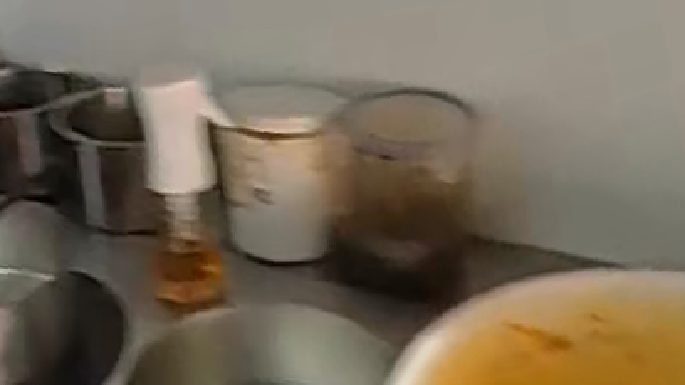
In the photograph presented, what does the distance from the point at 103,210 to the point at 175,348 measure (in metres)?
0.29

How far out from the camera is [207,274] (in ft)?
3.43

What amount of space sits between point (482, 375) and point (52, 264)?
0.44 m

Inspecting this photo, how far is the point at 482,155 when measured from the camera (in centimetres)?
103.0

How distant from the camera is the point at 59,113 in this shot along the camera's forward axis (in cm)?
119.6

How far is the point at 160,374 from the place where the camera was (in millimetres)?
905

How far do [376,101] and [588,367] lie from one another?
341 millimetres

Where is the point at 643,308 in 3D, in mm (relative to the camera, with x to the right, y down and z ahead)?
(213, 83, 851)

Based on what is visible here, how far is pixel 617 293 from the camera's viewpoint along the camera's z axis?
0.84 meters

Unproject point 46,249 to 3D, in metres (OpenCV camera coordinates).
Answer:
(-0.284, 0.055, 1.066)

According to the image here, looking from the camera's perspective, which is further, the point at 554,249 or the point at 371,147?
the point at 554,249

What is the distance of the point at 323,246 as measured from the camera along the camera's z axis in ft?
3.64

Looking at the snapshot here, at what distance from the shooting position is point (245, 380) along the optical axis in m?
0.91

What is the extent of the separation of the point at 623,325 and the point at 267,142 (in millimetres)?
362

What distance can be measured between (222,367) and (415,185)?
0.25 m

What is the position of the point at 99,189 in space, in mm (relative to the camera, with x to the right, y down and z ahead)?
(-246, -3, 1131)

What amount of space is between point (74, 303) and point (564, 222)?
20.11 inches

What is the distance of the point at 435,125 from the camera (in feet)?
3.41

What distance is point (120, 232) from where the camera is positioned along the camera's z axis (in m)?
1.14
